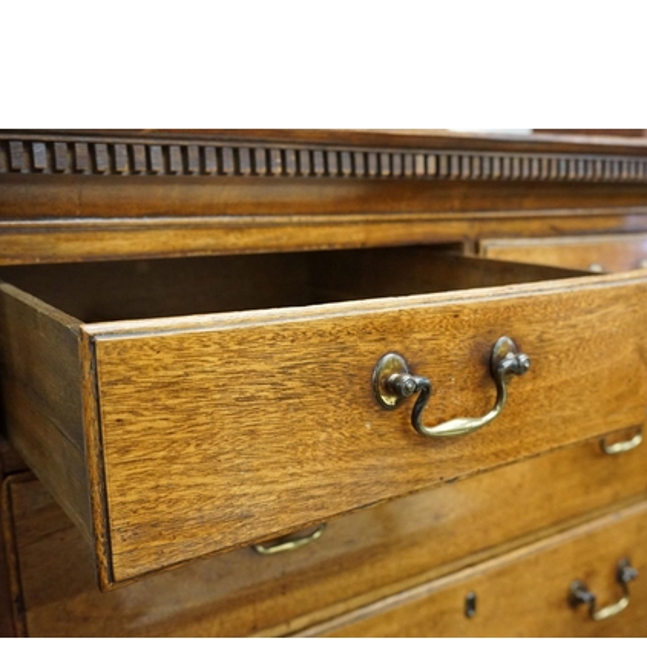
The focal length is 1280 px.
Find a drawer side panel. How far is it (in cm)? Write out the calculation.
Position in the image: (40, 391)
Opposite edges: (13, 287), (86, 535)
Size in pixels = sqrt((86 - 13)**2 + (535 - 287)**2) = 259 px
Physical size ~ 18.1 cm
Distance from the camera = focal length * physical size / size in pixels = 1280 * 18.1 / 259 = 89.5 cm
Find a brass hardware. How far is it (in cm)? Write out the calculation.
Position in the image: (408, 385)
Opposite edges: (377, 397), (526, 371)
Size in pixels = sqrt((526 - 377)**2 + (397 - 371)**2) = 151 px
Physical size ~ 10.7 cm
Distance from the camera = focal length * physical size / size in pixels = 1280 * 10.7 / 151 = 90.7 cm
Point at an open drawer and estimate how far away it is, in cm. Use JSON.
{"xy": [296, 385], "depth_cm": 86.9}
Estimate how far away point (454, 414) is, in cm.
94.9
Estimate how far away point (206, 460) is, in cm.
84.7
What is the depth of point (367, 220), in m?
1.163
